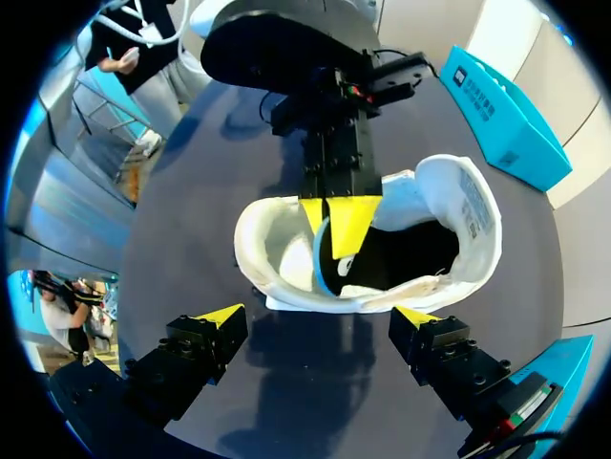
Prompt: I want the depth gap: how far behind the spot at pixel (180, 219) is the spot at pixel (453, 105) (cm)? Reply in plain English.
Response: Behind the spot at pixel (180, 219), at a greater camera distance, sits the spot at pixel (453, 105), by 11.0 cm.

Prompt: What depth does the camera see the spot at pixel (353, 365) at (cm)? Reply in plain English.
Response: In this image, the depth of the spot at pixel (353, 365) is roughly 18.2 cm.

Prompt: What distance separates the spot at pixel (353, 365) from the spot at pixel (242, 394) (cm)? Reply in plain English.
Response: The real-world distance between the spot at pixel (353, 365) and the spot at pixel (242, 394) is approximately 13.4 cm.

